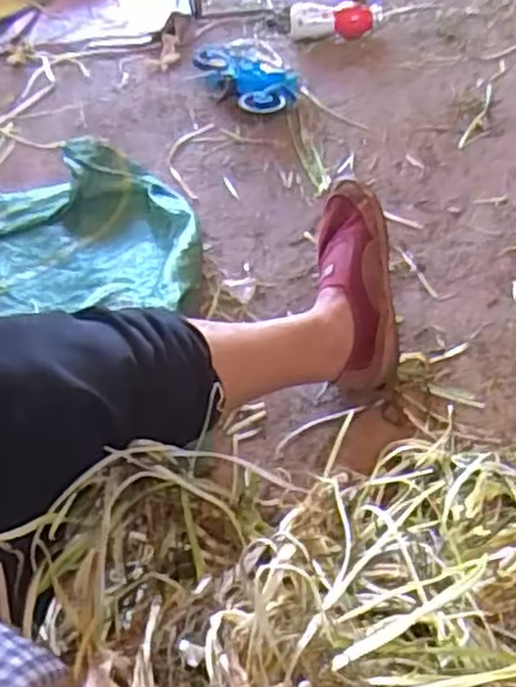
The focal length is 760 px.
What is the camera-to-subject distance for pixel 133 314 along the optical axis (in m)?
0.613

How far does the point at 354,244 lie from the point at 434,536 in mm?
322

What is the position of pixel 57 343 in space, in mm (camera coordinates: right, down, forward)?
(-135, 1, 532)

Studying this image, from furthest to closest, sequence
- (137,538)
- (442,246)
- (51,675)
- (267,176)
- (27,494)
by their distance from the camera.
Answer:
(267,176)
(442,246)
(137,538)
(27,494)
(51,675)

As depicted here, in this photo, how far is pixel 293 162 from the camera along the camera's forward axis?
3.637 feet

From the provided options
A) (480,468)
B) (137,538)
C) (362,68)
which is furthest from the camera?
(362,68)

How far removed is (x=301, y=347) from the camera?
0.713 m

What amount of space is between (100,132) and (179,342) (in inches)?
27.55

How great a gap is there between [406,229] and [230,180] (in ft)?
0.855

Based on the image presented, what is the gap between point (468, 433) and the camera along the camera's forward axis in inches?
30.06

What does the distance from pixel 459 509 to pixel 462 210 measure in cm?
47.2

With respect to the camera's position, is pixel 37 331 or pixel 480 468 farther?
pixel 480 468

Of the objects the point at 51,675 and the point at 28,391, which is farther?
the point at 28,391

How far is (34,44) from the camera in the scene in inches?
55.07

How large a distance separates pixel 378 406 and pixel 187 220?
0.333 meters

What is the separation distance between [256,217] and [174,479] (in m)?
0.515

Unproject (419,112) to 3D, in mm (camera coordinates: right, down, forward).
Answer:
(250, -354, 1174)

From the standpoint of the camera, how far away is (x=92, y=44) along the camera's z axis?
4.461 feet

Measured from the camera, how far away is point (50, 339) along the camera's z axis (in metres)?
0.536

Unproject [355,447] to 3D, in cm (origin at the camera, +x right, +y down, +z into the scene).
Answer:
(10.5, 11.2, 79.7)

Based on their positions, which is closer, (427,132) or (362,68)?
(427,132)

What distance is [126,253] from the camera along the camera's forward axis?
0.983 meters

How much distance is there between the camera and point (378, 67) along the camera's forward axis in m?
1.274
